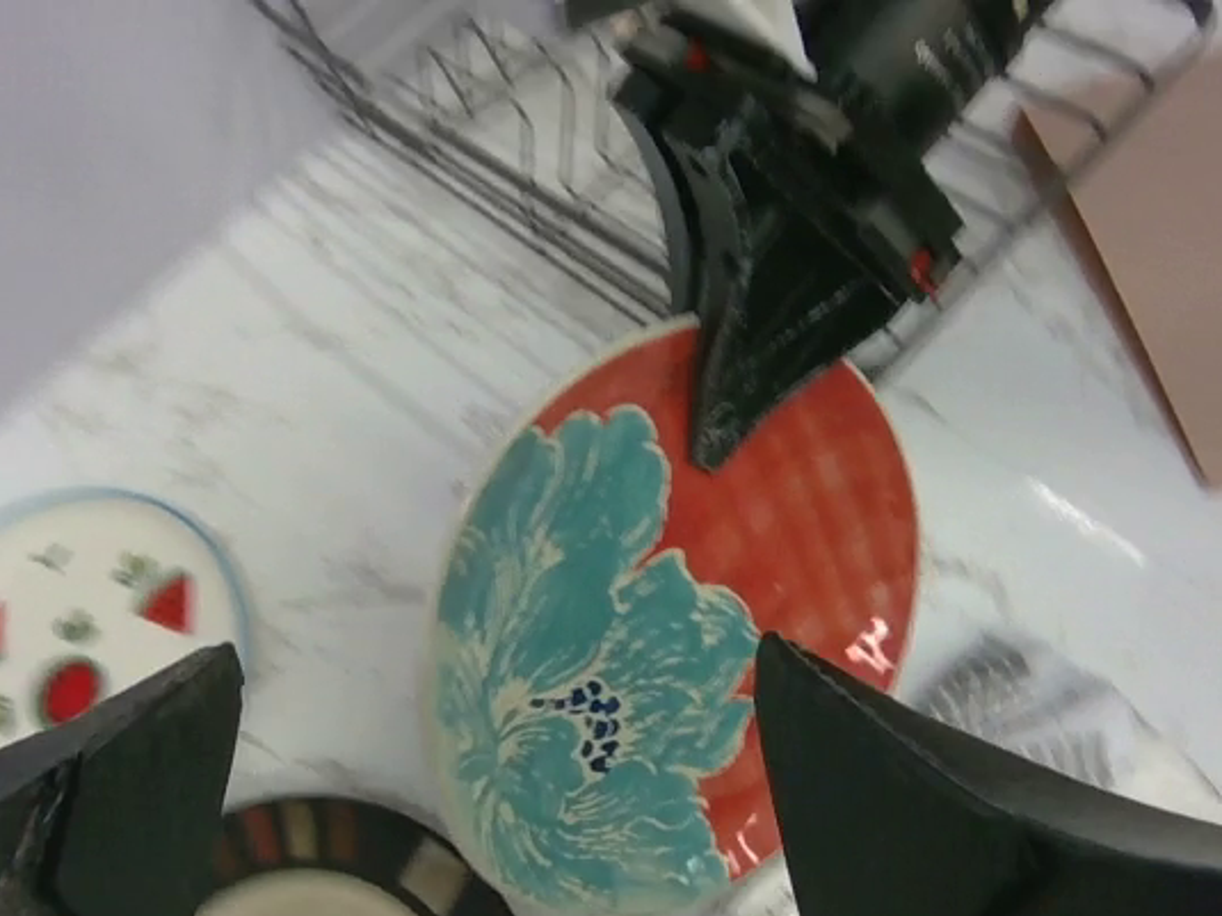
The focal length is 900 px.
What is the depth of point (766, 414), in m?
0.294
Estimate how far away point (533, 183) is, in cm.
54.1
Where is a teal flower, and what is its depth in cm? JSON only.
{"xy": [590, 663], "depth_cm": 30.6}
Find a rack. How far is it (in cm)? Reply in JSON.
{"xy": [494, 103], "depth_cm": 57.2}
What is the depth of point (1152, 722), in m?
0.378
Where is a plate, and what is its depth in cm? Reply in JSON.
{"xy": [76, 592], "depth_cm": 47.6}
